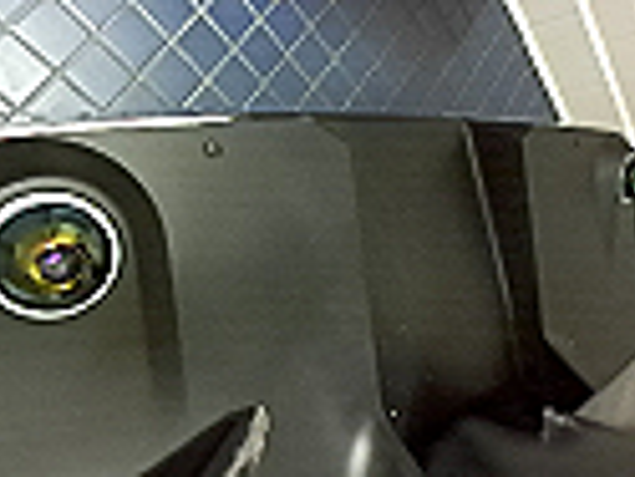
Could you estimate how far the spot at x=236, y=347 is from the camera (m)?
0.239 m
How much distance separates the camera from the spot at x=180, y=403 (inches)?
8.6 in
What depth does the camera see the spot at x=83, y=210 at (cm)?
18.8 cm
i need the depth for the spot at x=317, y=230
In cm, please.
27.3 cm
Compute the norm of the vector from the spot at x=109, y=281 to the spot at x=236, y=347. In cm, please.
7.5 cm
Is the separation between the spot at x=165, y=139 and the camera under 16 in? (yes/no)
Yes
